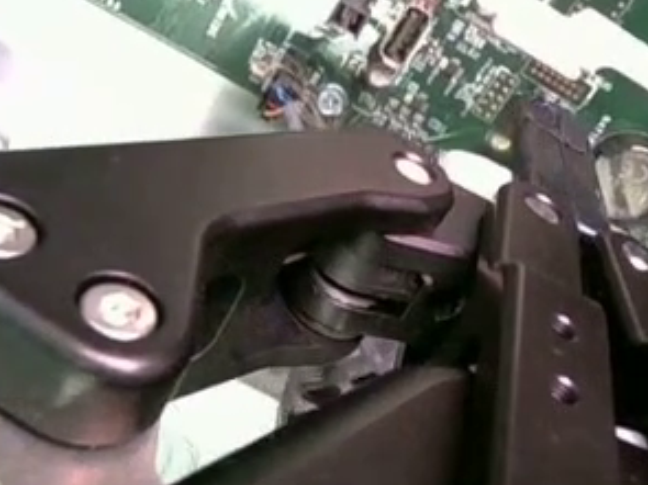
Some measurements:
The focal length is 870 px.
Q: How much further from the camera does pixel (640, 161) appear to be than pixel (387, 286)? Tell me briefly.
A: About 8.5 cm further away.
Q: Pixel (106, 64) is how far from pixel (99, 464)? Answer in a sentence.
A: The distance is about 15.6 cm.
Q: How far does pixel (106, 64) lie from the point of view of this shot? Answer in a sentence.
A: The camera is 21.6 cm from pixel (106, 64).
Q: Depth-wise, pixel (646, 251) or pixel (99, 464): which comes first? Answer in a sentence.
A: That would be pixel (99, 464).
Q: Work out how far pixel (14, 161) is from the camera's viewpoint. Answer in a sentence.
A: The camera is 8.8 cm from pixel (14, 161).
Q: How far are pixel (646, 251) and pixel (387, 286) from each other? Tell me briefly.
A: Just about 4.6 cm.
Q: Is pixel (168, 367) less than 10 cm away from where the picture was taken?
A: yep
